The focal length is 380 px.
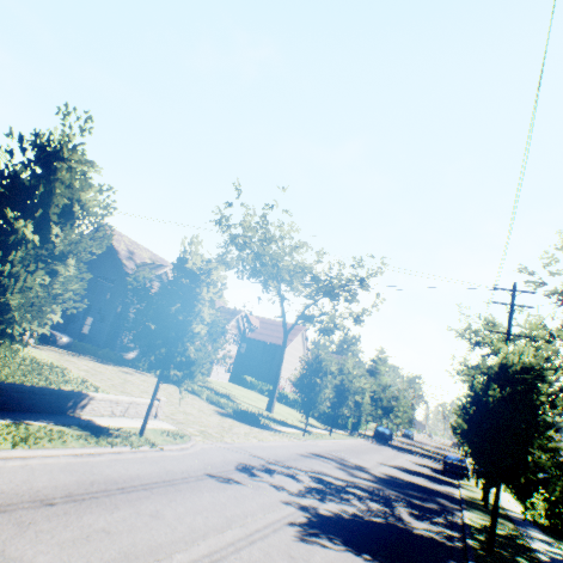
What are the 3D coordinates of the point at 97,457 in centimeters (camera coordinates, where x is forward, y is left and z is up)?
(948, 478, -455)

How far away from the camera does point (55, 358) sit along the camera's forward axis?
68.7 ft

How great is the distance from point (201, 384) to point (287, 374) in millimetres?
25679

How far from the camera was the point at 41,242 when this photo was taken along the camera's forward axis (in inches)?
339

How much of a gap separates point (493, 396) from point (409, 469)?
1864cm

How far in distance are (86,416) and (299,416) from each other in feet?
105

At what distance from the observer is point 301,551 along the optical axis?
25.2 feet

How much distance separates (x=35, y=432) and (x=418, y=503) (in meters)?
15.0

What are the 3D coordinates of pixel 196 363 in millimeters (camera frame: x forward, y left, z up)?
(12780, 2929, -2823)

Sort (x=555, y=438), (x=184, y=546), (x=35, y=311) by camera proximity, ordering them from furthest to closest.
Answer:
(x=555, y=438) > (x=35, y=311) > (x=184, y=546)

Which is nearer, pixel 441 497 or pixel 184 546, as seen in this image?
pixel 184 546

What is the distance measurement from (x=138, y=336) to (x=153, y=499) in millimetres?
5245

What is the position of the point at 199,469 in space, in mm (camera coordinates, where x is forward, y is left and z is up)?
(11273, 2517, -5656)

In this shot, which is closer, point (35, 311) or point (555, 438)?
point (35, 311)

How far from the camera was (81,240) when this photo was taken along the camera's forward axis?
882 cm

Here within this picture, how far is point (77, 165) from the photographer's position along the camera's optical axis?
28.5ft

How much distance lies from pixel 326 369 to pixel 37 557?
2474cm

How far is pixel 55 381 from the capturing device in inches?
651

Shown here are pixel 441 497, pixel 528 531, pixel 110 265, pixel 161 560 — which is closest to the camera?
pixel 161 560

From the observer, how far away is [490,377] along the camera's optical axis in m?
13.2

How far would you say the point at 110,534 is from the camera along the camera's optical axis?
5948 mm

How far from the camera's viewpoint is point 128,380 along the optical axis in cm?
2304

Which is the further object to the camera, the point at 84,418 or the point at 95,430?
the point at 84,418
